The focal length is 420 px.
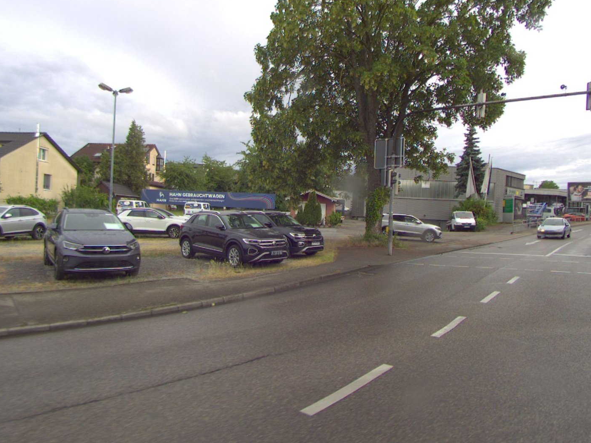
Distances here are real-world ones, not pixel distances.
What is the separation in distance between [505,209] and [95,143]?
63130 mm

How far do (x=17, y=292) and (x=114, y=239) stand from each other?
218 cm

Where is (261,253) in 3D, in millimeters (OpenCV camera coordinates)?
(-966, 861, 11735)

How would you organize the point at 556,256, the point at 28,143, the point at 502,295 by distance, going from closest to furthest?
the point at 502,295 → the point at 556,256 → the point at 28,143

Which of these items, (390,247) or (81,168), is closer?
(390,247)

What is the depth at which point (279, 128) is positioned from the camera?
17144mm

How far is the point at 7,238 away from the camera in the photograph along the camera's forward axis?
54.4ft

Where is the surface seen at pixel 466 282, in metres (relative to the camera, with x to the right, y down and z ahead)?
(4.09, 1.41, 10.41)

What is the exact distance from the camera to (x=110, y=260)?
28.8 feet

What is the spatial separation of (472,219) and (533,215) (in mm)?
5737

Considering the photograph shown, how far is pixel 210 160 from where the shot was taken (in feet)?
254

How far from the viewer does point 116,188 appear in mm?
51546

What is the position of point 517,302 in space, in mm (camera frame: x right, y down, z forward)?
(4162, 1466, 8231)

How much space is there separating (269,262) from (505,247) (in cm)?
1395

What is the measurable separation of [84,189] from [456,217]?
131 ft

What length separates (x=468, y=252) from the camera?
1826cm

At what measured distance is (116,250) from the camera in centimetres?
864

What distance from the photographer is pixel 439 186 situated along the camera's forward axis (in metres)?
58.0

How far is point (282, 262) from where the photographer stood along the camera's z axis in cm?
1248

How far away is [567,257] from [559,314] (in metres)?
11.7

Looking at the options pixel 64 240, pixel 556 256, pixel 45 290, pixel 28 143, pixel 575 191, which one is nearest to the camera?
pixel 45 290

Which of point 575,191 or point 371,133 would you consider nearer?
point 371,133
